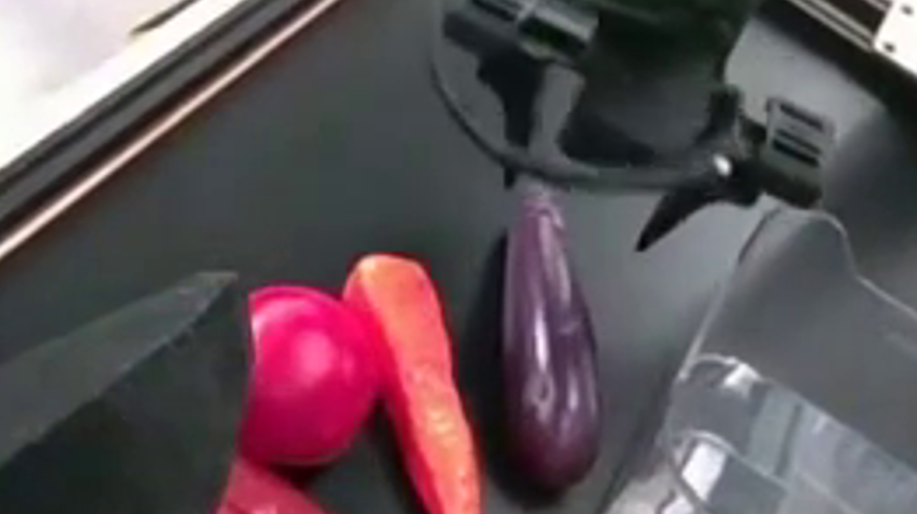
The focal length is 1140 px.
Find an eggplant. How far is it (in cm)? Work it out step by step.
Position in the image: (551, 365)
Edge pixels: (507, 341), (594, 335)
Size in the image = sqrt((594 - 507)^2 + (341 - 335)^2) = 87 px
Physical size: about 4.0 cm
Depth = focal length * physical size / size in the image = 1140 * 4.0 / 87 = 52.4 cm
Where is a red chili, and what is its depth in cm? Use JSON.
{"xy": [386, 288], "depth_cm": 48.8}
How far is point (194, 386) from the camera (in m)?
0.093
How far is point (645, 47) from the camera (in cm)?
45.2
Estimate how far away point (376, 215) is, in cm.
55.9
